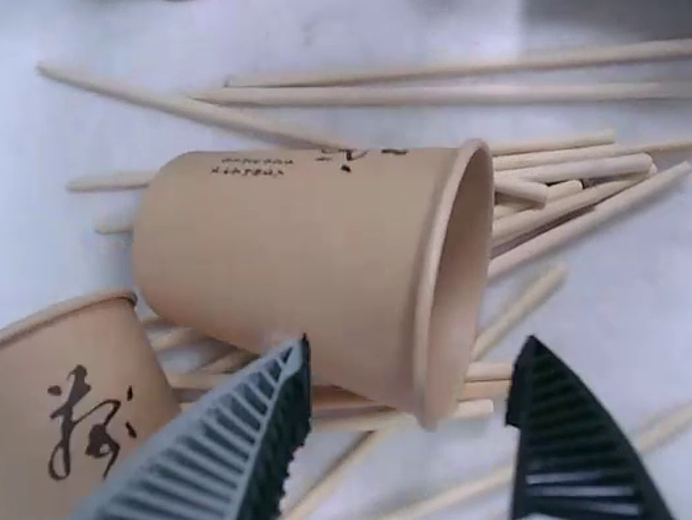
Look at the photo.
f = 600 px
The surface at (417,66) has a depth from the camera of 18.4 cm.
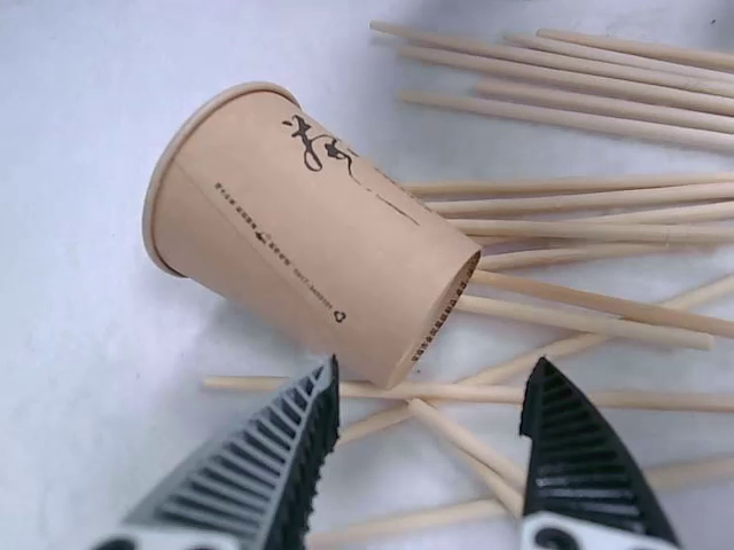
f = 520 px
The surface at (704,367) has a depth from the camera of 15.3 cm.
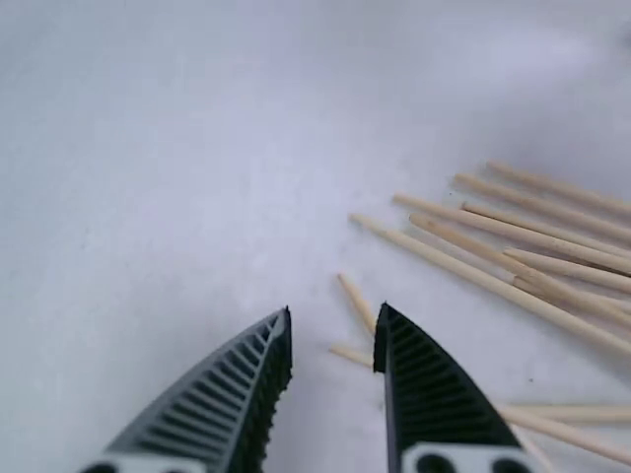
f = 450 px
The surface at (190,245) has a depth from the camera of 21.2 cm.
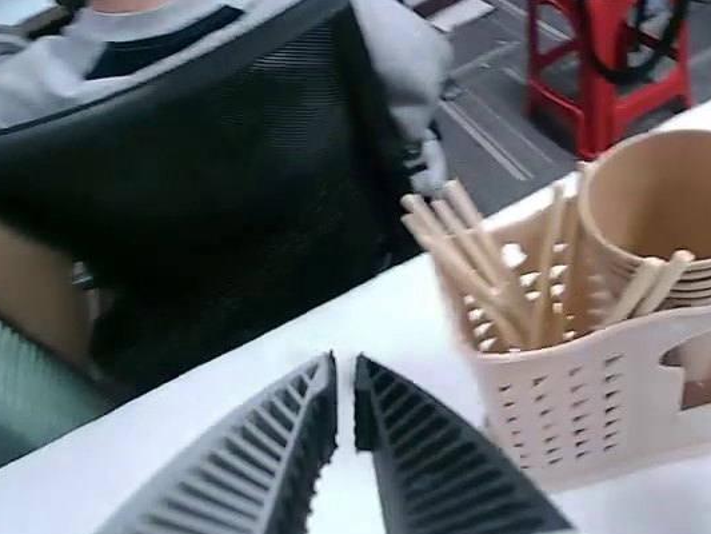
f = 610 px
The surface at (516,179) has a depth from the camera of 167.5 cm.
